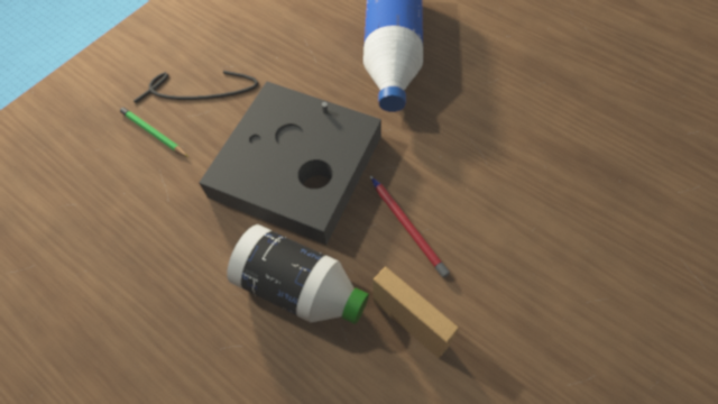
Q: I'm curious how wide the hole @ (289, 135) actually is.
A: 3 cm
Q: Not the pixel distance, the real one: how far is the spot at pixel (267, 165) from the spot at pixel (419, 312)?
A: 22 cm
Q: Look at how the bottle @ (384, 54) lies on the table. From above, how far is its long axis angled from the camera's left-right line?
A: 87 deg
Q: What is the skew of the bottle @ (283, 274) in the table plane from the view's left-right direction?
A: 26 deg
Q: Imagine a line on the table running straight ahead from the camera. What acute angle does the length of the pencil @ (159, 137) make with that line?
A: 50 deg
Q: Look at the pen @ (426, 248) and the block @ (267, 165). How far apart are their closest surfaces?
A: 1 cm
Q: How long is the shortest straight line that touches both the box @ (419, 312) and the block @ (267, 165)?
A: 8 cm
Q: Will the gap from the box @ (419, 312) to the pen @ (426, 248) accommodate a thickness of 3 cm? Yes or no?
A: yes
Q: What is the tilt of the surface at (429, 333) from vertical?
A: 1 deg
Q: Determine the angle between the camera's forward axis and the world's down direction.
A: 29 deg
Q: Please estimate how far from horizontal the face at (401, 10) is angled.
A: 12 deg
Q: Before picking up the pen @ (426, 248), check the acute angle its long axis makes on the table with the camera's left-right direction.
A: 57 deg
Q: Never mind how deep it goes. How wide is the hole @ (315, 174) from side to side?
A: 4 cm
